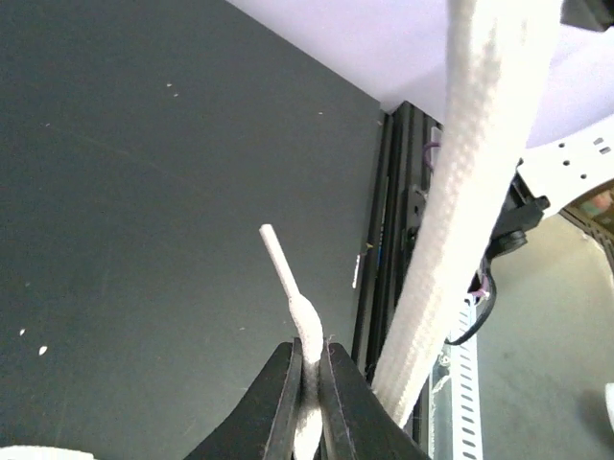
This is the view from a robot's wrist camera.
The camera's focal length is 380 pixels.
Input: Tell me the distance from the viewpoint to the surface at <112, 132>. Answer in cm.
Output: 34.2
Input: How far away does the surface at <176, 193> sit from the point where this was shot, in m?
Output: 0.344
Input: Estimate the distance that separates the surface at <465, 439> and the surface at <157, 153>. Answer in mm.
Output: 407
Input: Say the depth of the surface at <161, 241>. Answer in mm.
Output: 315
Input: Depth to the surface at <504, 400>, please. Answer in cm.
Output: 41.8
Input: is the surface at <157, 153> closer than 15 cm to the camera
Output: No
